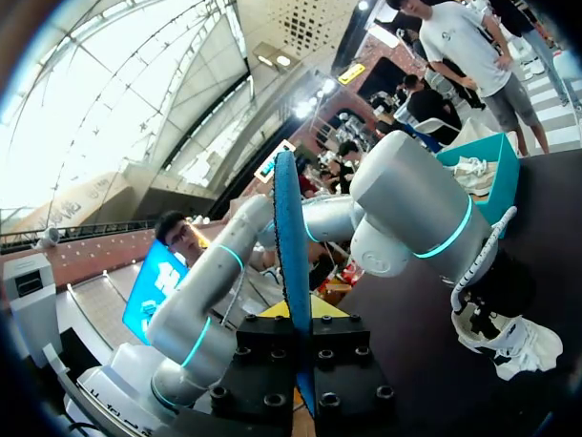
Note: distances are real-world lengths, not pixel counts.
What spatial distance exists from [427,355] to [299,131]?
23.576 feet

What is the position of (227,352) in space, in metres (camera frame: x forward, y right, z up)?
(0.290, -0.119, -0.239)

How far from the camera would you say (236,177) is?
7.456m

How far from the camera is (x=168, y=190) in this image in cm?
551.8

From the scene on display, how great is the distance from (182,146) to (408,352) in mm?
6487

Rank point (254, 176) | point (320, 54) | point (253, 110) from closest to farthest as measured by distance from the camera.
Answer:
point (320, 54) → point (253, 110) → point (254, 176)

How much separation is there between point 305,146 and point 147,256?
644.2cm

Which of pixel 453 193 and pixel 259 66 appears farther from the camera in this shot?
pixel 259 66

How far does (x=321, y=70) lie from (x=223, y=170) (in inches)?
191.99

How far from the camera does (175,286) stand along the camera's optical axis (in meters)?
1.172

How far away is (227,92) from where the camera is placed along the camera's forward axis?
5230 mm

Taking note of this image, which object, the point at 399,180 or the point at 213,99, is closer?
the point at 399,180

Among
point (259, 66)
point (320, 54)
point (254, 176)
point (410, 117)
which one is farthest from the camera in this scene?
point (254, 176)

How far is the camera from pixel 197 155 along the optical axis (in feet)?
19.574

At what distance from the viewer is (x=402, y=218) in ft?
0.538

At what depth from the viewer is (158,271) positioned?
3.858 feet

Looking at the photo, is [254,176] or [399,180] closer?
[399,180]

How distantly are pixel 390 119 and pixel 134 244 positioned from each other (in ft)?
20.870

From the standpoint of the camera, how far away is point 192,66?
3.503 m

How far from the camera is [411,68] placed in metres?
3.919

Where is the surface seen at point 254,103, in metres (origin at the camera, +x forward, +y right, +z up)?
(6.047, -1.317, 3.954)

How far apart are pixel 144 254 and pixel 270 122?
607.4 cm

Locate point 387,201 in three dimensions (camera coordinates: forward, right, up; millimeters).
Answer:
(168, 88, 16)
